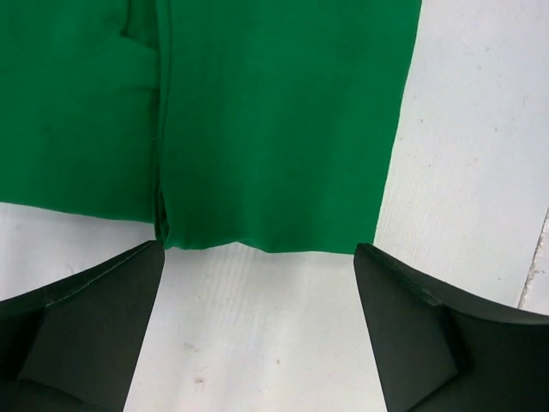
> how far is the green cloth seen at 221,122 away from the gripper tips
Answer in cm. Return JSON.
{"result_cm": 9.9}
